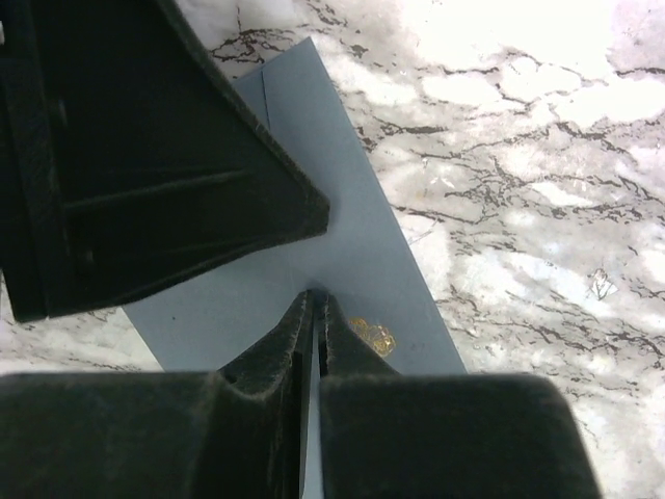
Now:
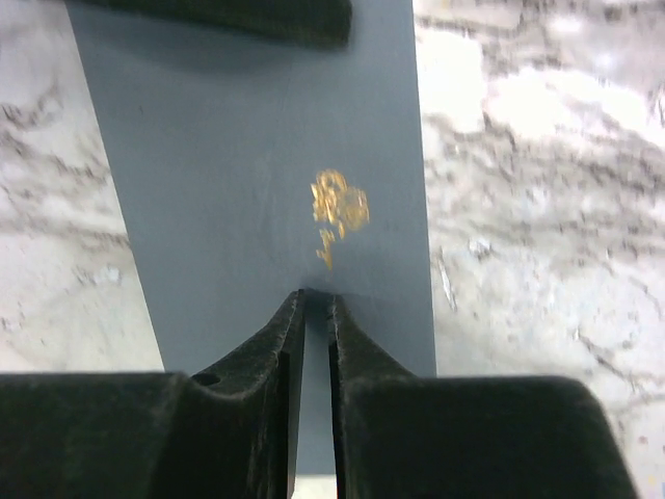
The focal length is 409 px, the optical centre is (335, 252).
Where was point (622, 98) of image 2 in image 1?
[568, 278]
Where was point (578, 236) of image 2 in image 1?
hidden
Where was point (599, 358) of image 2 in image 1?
hidden
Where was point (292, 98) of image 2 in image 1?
[282, 263]
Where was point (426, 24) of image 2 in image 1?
[403, 211]
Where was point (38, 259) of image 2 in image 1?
hidden
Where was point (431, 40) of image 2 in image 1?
[407, 224]
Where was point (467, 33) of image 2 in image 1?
[438, 220]
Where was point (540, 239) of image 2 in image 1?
hidden
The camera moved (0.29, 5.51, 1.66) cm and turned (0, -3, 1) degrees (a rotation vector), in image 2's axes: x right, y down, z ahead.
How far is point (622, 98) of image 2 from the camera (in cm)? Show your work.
Same point in image 1: (568, 278)
Lens distortion: small
Corrected for the turn = (568, 278) rotated by (0, 3, -1) degrees = (598, 274)
Parallax in y = 274 − 98 = 176 px
Pixels from centre = 274 − 252 = 22 px
Depth = (focal length × move down − pixels from centre × move ahead) ÷ parallax = (409 × 5.51 − 22 × 1.66) ÷ 176 = (2253.59 − 36.52) ÷ 176 = 2217.07 ÷ 176 = 12.6 cm
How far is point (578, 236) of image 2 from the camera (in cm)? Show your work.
Same point in image 1: hidden, so can't triangulate
Estimated depth ≈ 13.7 cm
